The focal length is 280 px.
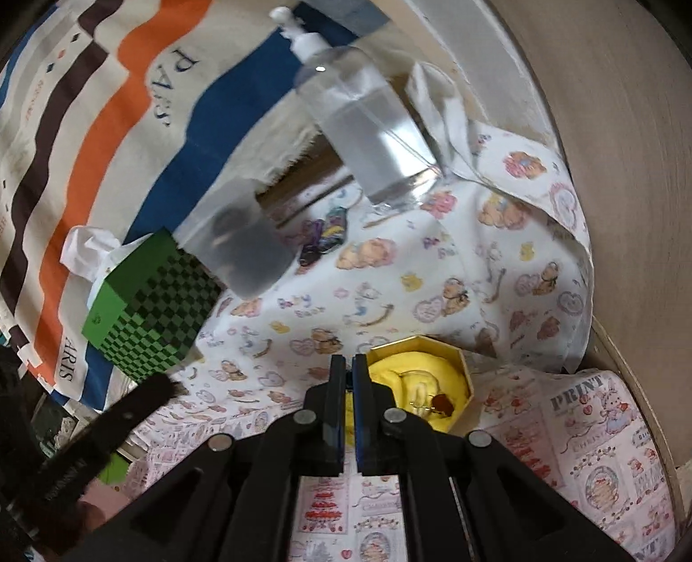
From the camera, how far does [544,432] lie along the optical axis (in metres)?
0.142

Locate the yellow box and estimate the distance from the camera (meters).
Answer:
(421, 383), 0.225 meters

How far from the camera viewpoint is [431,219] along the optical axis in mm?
185

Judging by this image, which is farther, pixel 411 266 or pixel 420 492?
pixel 411 266

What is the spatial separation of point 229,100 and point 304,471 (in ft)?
0.905

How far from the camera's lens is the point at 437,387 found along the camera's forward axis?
21.1 centimetres

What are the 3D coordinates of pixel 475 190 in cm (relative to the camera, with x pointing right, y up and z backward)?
(9.1, 6.4, -17.1)

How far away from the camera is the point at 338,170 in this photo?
0.925 ft

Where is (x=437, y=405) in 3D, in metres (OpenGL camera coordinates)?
(0.073, -0.097, -0.192)

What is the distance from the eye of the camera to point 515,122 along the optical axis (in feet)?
0.579

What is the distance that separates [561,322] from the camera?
22.7 centimetres

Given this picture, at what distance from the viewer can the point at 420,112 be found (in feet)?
0.554

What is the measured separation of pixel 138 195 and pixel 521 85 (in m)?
0.420

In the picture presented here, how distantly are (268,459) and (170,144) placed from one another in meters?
0.343

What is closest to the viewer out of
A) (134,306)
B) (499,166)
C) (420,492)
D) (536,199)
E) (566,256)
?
(420,492)

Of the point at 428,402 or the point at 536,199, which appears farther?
the point at 428,402

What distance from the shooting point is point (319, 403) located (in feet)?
0.285

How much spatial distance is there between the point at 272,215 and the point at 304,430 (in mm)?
283
